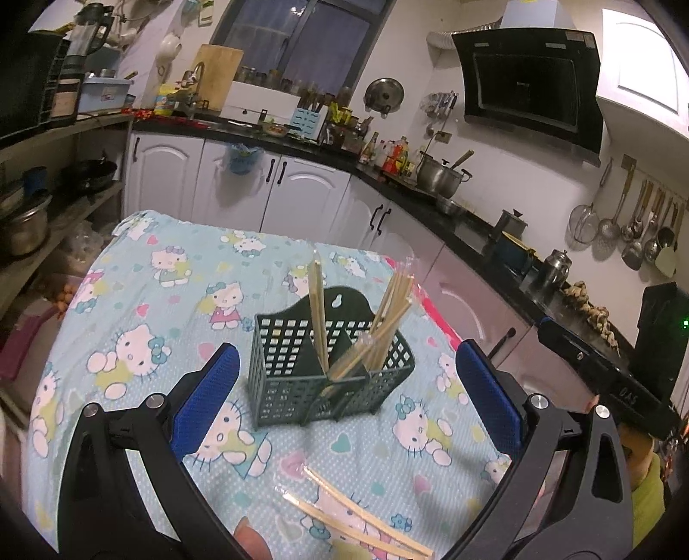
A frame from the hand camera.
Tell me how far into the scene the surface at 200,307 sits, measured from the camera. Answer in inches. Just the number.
14.9
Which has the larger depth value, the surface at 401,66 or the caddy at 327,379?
surface at 401,66
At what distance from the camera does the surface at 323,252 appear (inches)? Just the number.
27.5
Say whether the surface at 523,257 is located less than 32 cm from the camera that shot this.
No
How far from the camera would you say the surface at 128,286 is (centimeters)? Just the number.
33.6
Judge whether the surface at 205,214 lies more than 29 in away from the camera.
Yes
